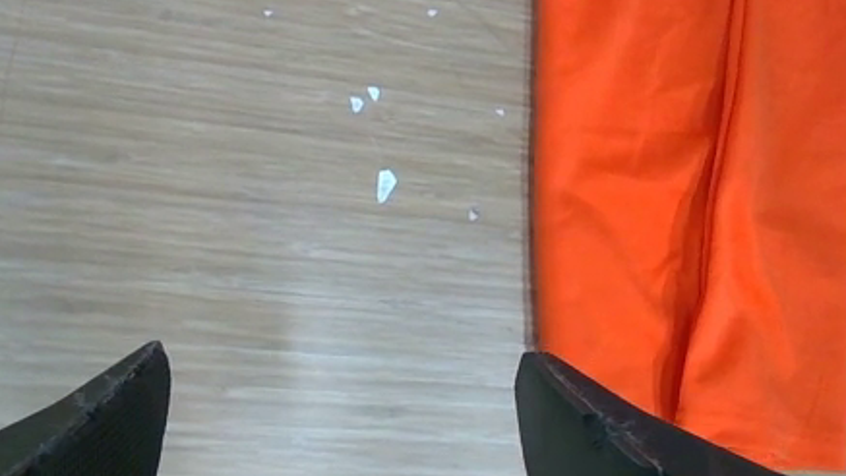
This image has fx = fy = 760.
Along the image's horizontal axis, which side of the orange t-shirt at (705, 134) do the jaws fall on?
left
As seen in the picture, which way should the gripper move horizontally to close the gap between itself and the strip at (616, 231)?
right
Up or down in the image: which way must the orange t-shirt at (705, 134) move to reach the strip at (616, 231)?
down
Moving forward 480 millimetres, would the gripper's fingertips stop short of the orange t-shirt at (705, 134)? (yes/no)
no
